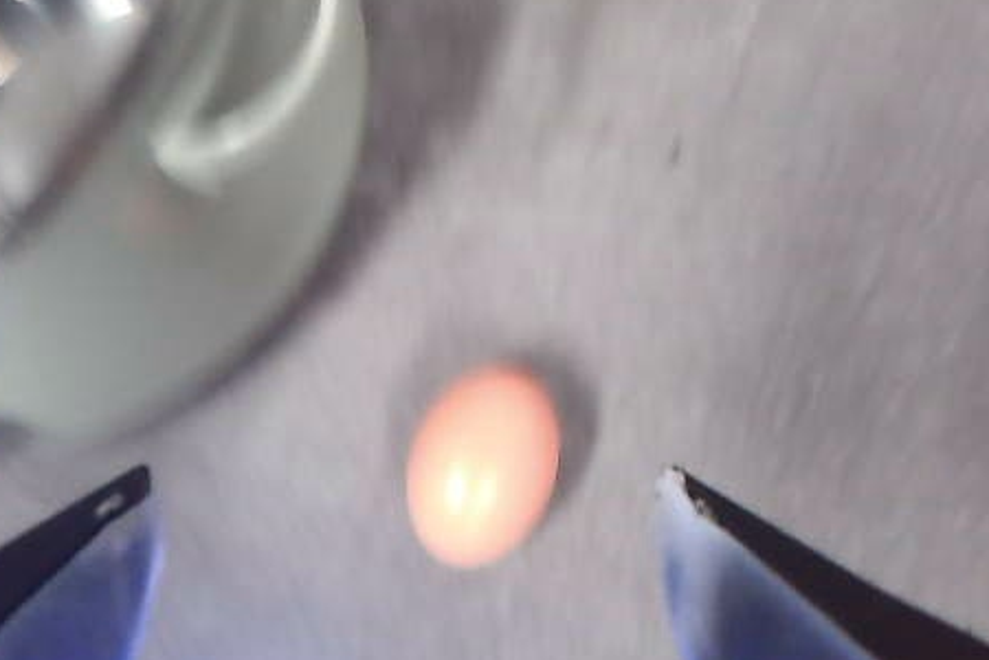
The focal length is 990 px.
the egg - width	46 millimetres.
